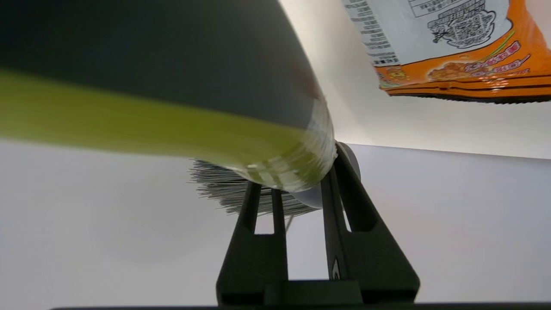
[request] Is the point at (481,39) nearer the camera than the point at (119,219) is?
[reply] Yep.
[request] What distance is there between the point at (521,64) and the point at (131,277)? Tell me briefly.
[reply] Looks like 50.2 cm.
[request] In the actual world, the point at (481,39) is how far from the point at (488,276)? Tell me briefly.
[reply] They're about 20.9 cm apart.
